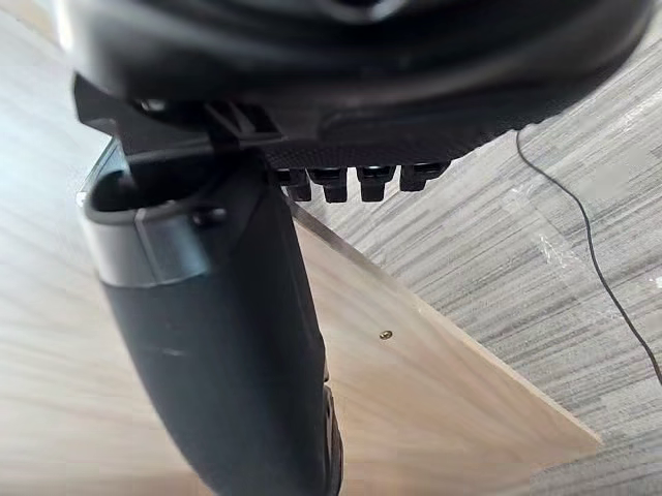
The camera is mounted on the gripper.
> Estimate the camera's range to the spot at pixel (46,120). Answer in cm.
Roughly 10.7 centimetres from the viewpoint.
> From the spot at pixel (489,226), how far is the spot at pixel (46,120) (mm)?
~1021 millimetres
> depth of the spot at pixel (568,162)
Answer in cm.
It's about 87.3 centimetres away.
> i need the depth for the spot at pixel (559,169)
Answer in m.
0.883 metres, roughly.
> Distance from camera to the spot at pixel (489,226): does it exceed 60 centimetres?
yes
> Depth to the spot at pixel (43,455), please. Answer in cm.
About 19.9 centimetres.
